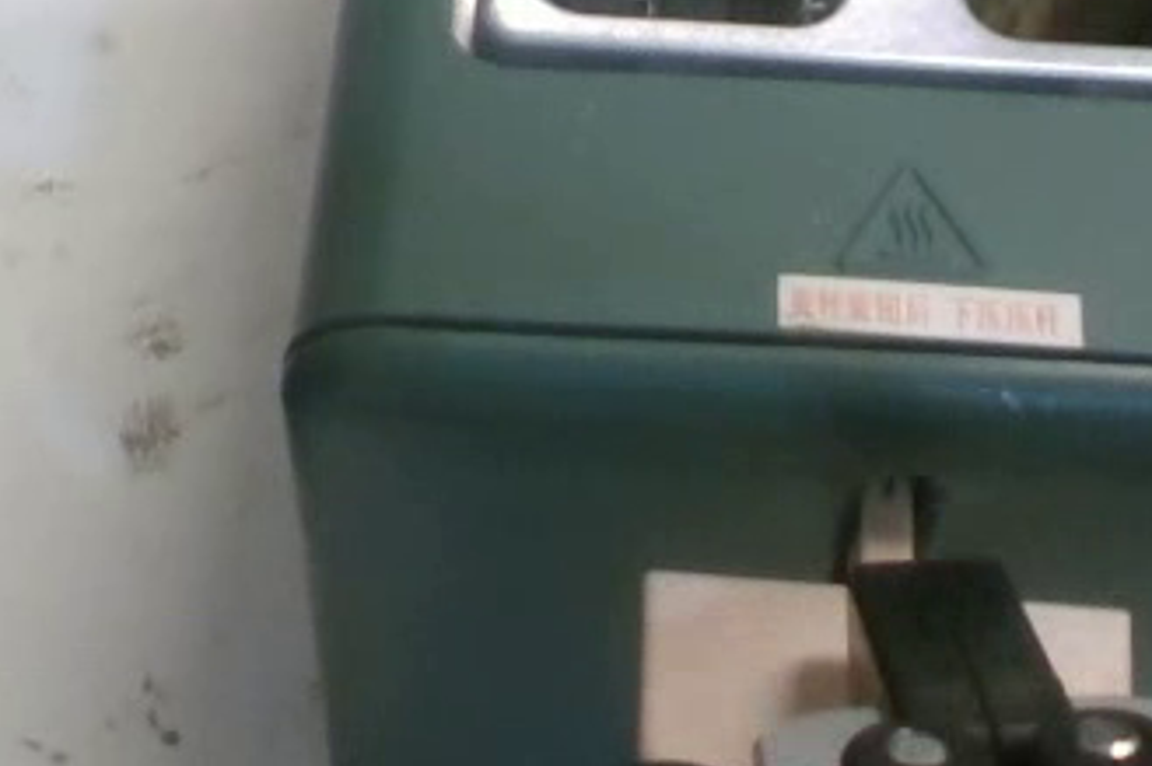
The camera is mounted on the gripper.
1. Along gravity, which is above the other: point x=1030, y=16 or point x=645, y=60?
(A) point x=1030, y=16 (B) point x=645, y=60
B
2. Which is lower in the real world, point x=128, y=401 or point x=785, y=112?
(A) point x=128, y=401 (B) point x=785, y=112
A
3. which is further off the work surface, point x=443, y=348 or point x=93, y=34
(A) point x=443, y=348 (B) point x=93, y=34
A
